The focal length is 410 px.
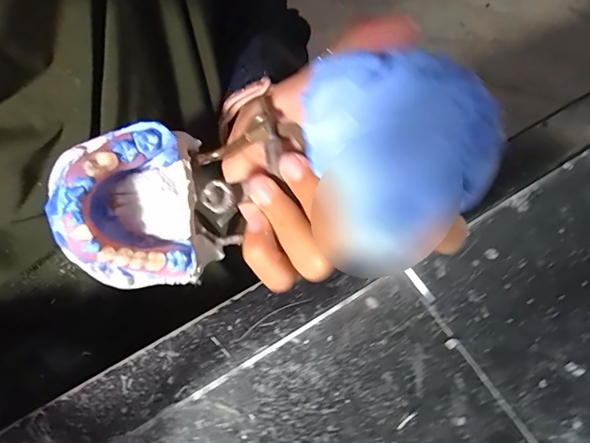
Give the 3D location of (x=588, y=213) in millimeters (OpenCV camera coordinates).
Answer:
(174, -5, 240)

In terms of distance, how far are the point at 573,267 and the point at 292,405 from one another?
17.2 centimetres

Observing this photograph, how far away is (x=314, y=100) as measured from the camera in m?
0.145

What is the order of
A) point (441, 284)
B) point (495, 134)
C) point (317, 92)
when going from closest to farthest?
point (495, 134), point (317, 92), point (441, 284)

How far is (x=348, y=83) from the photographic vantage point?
139 mm

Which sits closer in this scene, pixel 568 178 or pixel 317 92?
pixel 317 92

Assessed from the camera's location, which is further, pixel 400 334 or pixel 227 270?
pixel 227 270

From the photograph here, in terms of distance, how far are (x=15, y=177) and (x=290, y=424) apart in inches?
7.38

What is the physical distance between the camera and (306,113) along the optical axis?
0.146 metres

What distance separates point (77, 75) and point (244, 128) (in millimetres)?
90

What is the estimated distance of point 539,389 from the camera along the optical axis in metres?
0.196

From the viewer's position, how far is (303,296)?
216 mm

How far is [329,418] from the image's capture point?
0.622 ft

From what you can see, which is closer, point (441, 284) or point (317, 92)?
point (317, 92)

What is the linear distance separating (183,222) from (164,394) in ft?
0.270

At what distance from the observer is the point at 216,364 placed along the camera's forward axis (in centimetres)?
20.0

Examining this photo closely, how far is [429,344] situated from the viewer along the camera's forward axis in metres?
0.204

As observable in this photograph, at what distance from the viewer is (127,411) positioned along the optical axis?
0.189 meters

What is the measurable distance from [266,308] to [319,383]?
0.046m

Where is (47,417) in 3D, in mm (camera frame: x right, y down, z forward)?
(-114, 91, 187)

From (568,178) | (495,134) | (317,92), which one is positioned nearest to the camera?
(495,134)

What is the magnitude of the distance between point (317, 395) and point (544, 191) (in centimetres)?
18.3

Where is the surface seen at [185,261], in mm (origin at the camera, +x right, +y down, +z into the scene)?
(-51, 19, 190)
